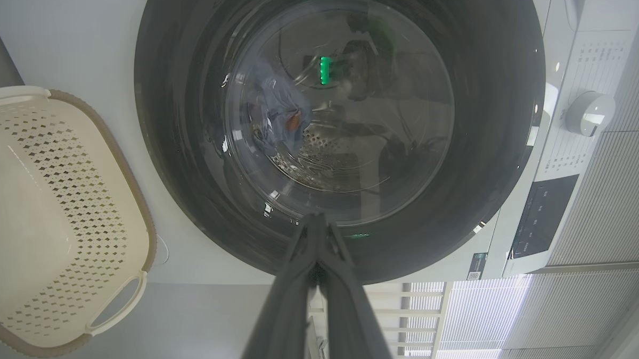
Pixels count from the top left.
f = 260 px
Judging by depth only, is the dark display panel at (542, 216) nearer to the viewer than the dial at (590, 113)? No
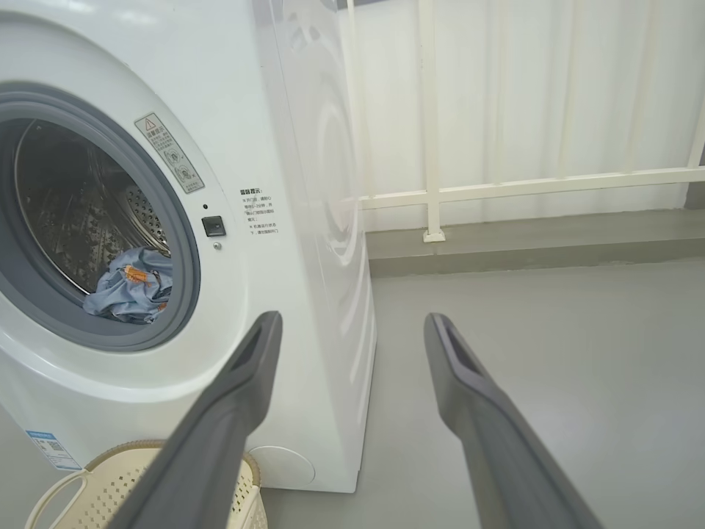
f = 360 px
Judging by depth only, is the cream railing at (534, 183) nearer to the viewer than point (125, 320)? No
